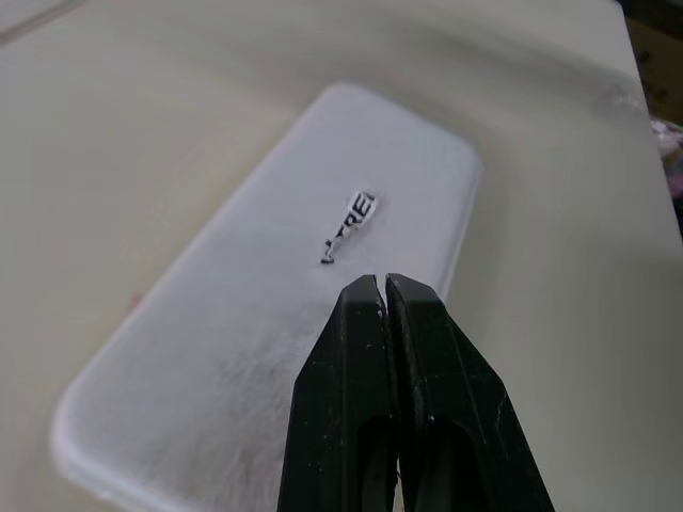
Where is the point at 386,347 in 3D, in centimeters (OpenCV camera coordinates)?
(0.8, 1.6, 7.6)

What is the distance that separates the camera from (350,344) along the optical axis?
0.068 metres

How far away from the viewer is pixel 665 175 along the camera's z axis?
1.182ft

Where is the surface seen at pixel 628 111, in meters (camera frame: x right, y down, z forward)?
(0.276, -0.140, 0.403)

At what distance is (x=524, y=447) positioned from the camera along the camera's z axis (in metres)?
0.057

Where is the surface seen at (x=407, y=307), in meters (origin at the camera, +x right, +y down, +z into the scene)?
(0.012, 0.009, 0.075)

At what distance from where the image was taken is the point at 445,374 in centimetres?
6.2

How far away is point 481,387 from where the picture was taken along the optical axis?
0.204 feet

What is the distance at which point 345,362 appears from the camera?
0.213 feet

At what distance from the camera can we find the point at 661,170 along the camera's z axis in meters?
0.360

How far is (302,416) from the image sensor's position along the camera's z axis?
2.32 inches

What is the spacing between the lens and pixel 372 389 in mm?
61
